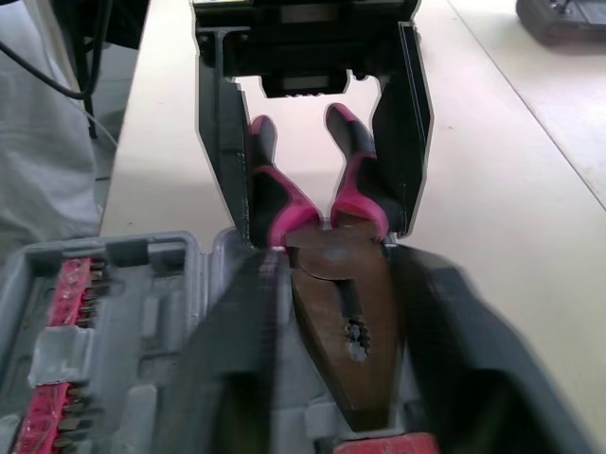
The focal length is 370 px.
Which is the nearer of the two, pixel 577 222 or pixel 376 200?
pixel 376 200

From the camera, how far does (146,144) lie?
319mm

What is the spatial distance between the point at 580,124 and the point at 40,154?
2.918ft

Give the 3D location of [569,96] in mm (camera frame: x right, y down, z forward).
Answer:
(269, -133, 367)

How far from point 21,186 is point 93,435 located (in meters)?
0.70

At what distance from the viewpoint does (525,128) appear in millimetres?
338

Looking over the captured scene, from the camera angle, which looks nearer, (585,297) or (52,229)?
(585,297)

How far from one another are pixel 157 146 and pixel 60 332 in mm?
171

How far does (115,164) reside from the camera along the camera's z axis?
30.7cm

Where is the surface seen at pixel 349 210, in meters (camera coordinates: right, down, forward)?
(0.014, -0.005, 0.109)

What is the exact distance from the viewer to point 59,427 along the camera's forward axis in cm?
18.3

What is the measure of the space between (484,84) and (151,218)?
0.34 m

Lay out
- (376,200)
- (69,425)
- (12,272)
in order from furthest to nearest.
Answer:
(12,272) → (69,425) → (376,200)

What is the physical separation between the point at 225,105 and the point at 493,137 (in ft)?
0.96

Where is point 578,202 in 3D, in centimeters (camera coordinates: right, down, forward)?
(21.8, -1.9, 28.9)

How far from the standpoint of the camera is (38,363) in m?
0.20

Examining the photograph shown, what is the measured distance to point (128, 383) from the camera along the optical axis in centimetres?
20.1

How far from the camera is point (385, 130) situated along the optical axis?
125mm

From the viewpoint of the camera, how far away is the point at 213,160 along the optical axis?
116 millimetres

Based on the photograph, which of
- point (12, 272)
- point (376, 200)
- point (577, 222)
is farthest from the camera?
point (577, 222)

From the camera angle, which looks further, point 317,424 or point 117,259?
point 117,259

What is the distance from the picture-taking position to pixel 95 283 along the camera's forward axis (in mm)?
233

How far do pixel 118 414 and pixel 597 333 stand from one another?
0.937ft
